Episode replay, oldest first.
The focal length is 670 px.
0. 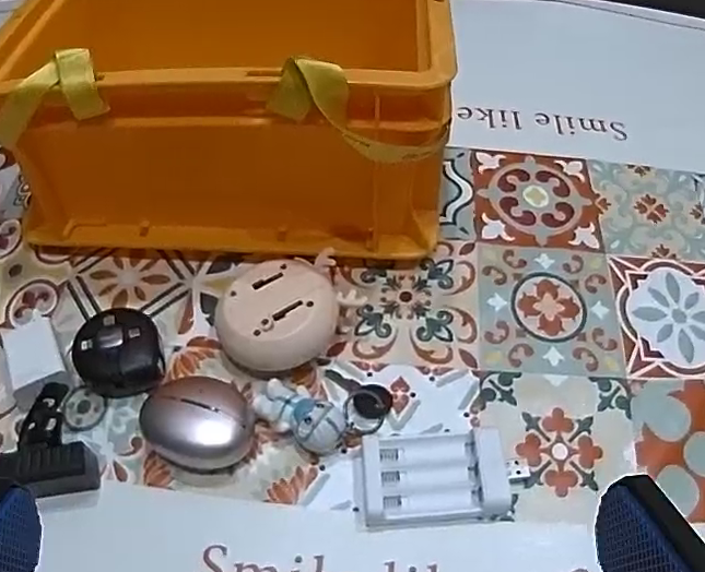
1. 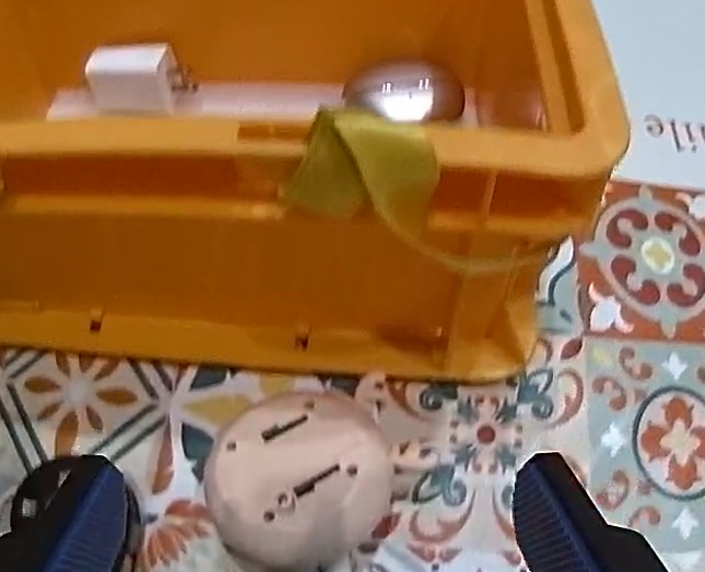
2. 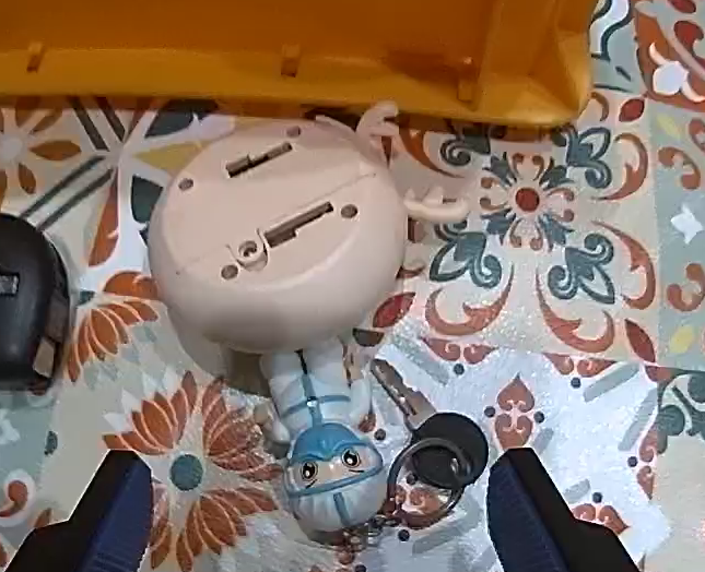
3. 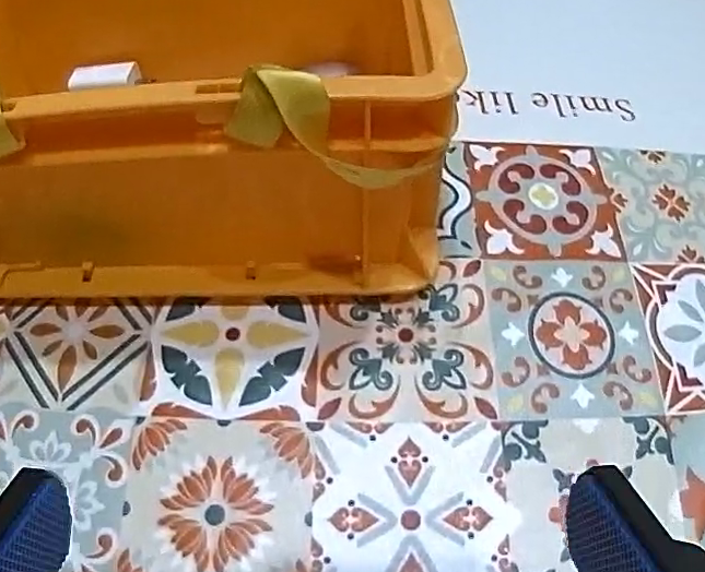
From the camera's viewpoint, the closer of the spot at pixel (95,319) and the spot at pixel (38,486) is the spot at pixel (38,486).
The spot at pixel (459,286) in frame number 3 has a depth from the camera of 373 millimetres.
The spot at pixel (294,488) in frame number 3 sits 307 millimetres from the camera.
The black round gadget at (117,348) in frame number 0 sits 367 millimetres from the camera.
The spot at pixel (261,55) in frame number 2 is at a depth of 213 millimetres.
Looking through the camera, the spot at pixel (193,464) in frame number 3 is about 314 millimetres away.
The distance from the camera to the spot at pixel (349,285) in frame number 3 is 354 millimetres.
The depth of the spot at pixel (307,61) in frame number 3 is 436 millimetres.
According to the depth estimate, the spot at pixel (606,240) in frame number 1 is 330 millimetres from the camera.
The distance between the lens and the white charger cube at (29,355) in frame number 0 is 368 millimetres.
